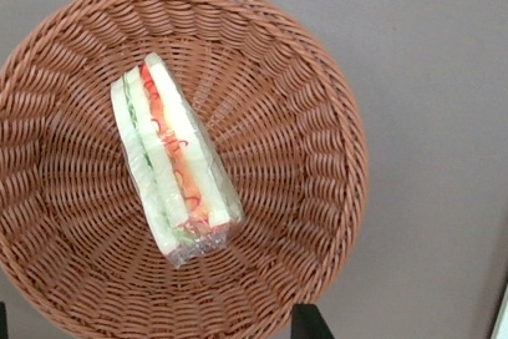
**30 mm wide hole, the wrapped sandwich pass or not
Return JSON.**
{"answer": false}

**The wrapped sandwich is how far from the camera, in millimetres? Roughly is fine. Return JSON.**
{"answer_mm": 288}

